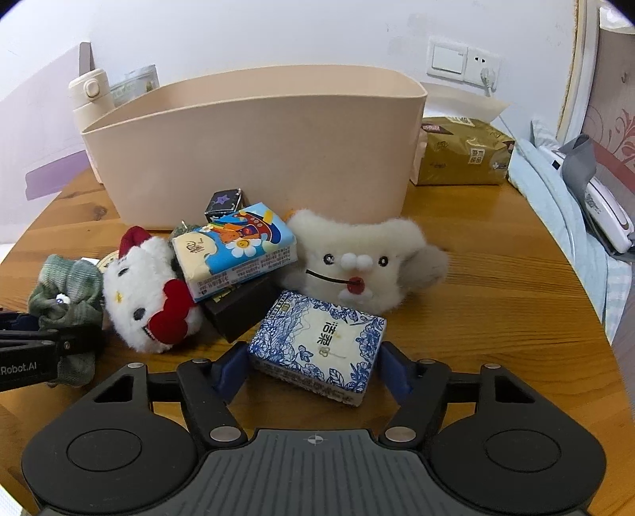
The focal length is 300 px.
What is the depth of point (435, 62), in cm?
45.5
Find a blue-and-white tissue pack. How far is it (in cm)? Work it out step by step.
Location: (320, 346)
Endpoints: (259, 327), (373, 363)
Span in the image = √((373 − 259)² + (363 − 327)²) = 120 px
Physical span ≈ 5.6 cm
Distance from the camera = focal length × physical span ÷ span in the image = 300 × 5.6 ÷ 120 = 14.0 cm
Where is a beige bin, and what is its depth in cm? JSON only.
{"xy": [325, 138], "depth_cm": 17.0}
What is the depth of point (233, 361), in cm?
11.3
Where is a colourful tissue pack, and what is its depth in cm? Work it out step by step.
Location: (250, 242)
Endpoints: (182, 270), (286, 227)
Span in the image = √((286 − 182)² + (270 − 227)²) = 113 px
Physical span ≈ 6.3 cm
Distance from the camera = focal length × physical span ÷ span in the image = 300 × 6.3 ÷ 113 = 16.7 cm
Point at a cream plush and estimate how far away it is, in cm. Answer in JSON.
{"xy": [376, 264], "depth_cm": 16.8}
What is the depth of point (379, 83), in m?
0.281
